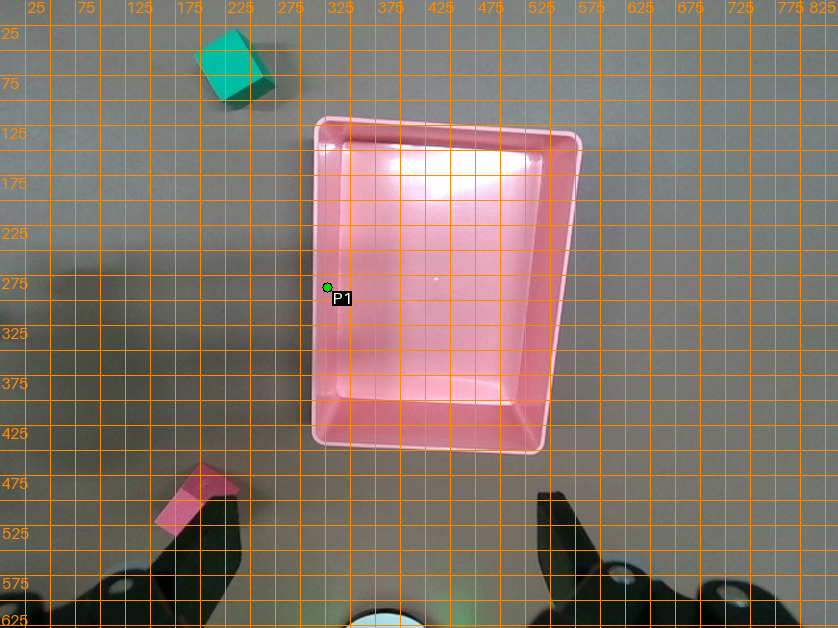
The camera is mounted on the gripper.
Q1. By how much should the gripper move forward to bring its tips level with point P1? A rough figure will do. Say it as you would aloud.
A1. Thirty-nine centimetres

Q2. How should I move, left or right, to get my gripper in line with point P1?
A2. Left

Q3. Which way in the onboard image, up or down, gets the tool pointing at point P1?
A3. Up

